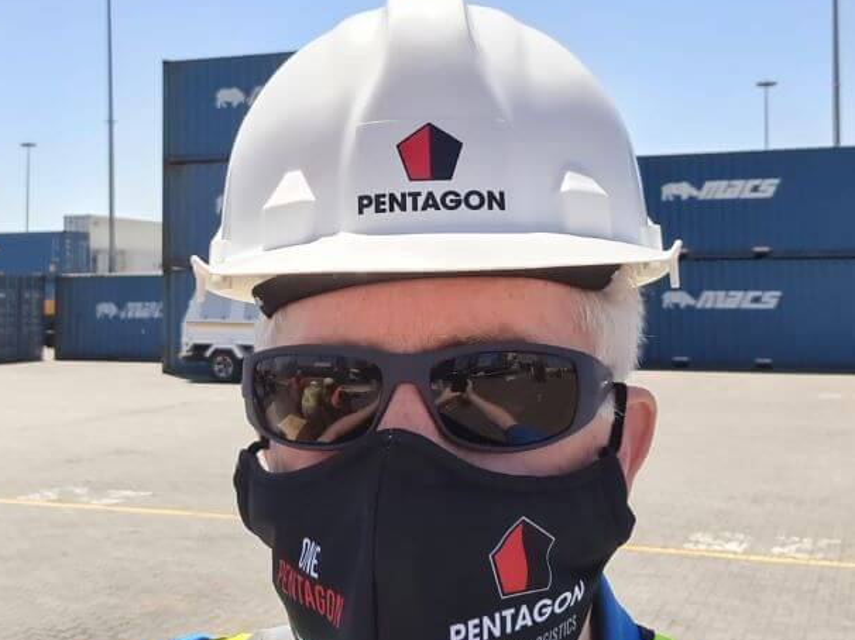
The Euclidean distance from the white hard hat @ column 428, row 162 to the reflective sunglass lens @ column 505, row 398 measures 11 cm.
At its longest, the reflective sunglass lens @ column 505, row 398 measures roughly 6 cm.
